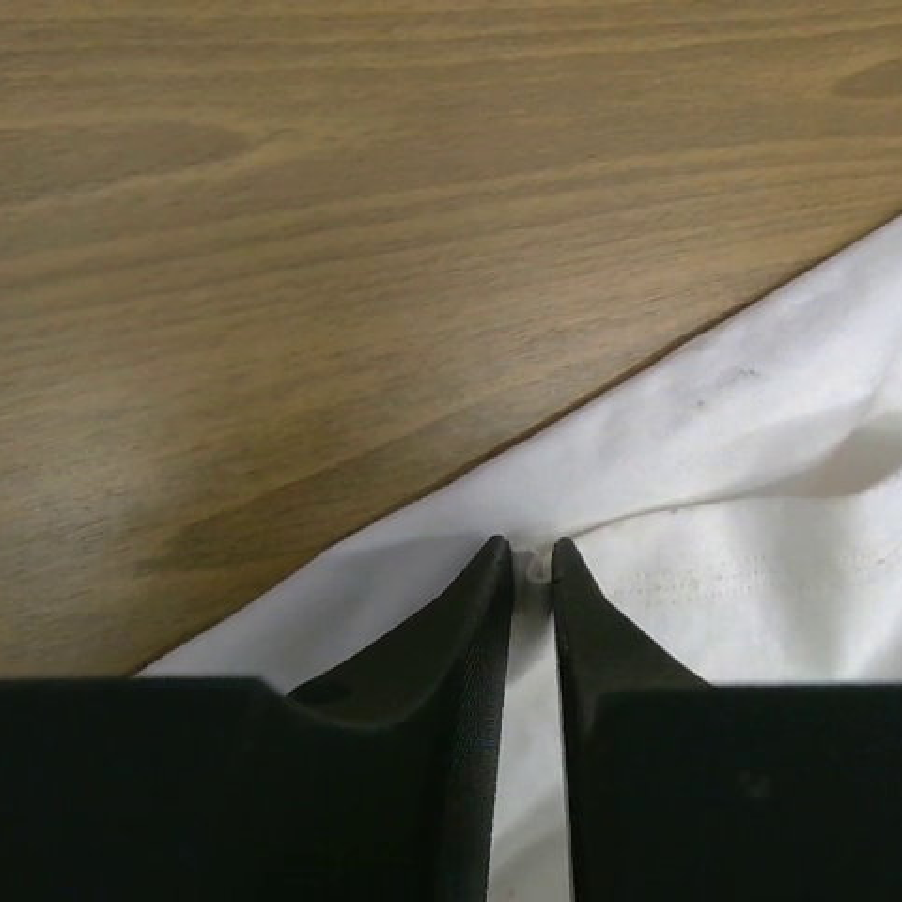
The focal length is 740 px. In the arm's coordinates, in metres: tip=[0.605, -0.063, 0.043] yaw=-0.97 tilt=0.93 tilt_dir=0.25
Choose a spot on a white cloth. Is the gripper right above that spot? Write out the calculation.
White cloth: pixel (886, 478)
Where the gripper would land: (516, 548)
Gap right in the picture ≈ 0.093 m
Gap up in the picture ≈ 0.013 m
Picture right, in the arm's axes = (cos(yaw), sin(yaw)) = (cos(-0.97), sin(-0.97)) = (0.565, -0.825)
Picture up, in the arm's axes = (-sin(yaw), cos(yaw)) = (0.825, 0.565)
Move = gap right × picture right + gap up × picture up = 0.093 × (0.565, -0.825) + 0.013 × (0.825, 0.565) = (0.063, -0.069) m
Target = tip + move = (0.605, -0.063) + (0.063, -0.069) = (0.668, -0.132) m
Length of the move = √(0.063² + (-0.069)²) = 0.093 m
Lined up (within 0.02 m)? 0.093 ≥ 0.02, so no
